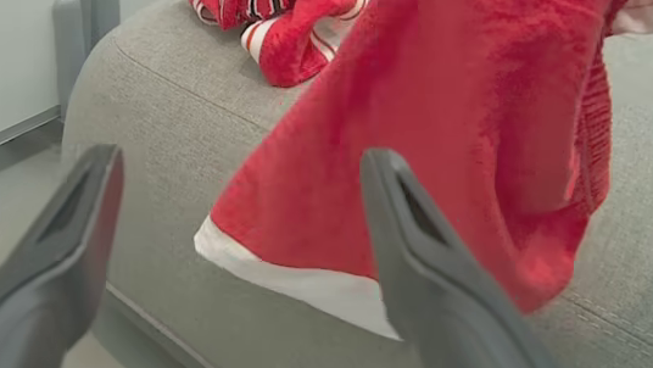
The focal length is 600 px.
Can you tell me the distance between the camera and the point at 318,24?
1.386 feet

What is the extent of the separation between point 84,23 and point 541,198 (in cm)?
68.4

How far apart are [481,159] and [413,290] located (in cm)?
13.2

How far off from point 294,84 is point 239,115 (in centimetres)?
4.4

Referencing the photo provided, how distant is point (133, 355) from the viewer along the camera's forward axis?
1.985 ft

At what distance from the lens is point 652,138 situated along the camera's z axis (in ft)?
1.397

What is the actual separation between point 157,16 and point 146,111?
0.324 feet

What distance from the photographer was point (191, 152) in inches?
16.01

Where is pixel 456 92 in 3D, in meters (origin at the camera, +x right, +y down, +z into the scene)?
(0.042, -0.031, 0.201)

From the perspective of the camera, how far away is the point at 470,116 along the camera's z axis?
203 millimetres

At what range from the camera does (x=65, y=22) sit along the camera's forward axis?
70.2 cm

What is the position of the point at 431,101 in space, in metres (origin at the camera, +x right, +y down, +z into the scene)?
(0.036, -0.029, 0.208)

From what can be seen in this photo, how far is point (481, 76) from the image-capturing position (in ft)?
0.639

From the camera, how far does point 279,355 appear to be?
42.7cm

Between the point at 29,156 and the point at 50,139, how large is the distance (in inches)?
1.74

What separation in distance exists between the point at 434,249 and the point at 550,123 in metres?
0.135

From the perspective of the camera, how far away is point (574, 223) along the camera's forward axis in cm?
25.6

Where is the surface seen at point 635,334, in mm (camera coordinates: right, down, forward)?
(156, 76, 337)
